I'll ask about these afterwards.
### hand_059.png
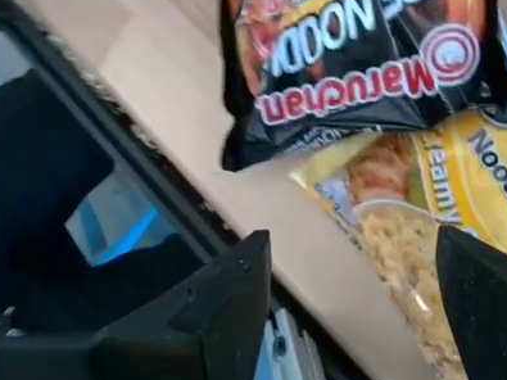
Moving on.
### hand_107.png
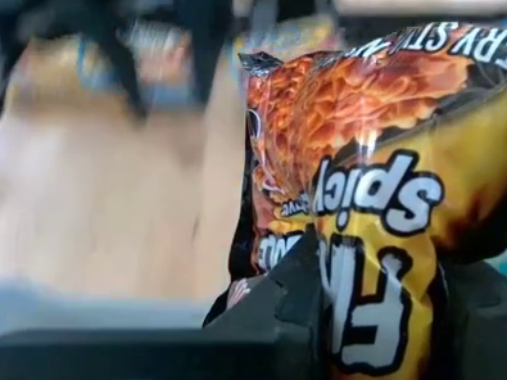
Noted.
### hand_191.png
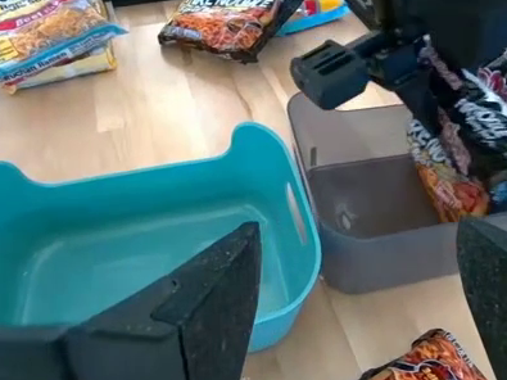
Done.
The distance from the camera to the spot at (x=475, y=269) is 88 mm.
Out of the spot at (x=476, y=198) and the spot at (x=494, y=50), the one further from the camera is the spot at (x=476, y=198).
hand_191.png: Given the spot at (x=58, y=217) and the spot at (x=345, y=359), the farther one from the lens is the spot at (x=58, y=217).
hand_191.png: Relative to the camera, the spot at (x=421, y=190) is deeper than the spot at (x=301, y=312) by 58 mm.
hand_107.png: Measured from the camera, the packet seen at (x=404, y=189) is 69 mm away.
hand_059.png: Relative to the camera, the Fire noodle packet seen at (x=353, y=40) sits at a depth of 158 mm.
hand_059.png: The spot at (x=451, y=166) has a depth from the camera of 150 mm.
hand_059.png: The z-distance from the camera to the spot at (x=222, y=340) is 68 mm.
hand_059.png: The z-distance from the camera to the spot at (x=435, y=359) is 157 mm.
